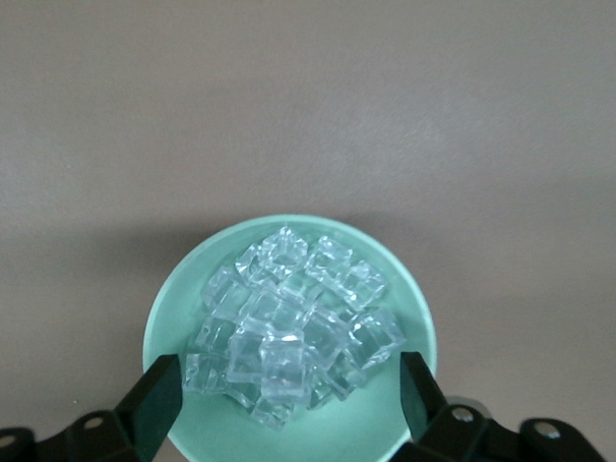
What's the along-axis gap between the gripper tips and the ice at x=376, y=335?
4 centimeters
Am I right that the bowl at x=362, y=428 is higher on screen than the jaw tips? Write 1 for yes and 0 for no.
0
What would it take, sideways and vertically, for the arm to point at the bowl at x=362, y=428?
3 centimeters right, 5 centimeters down
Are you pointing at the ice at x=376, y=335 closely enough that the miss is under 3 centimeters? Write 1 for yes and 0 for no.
0
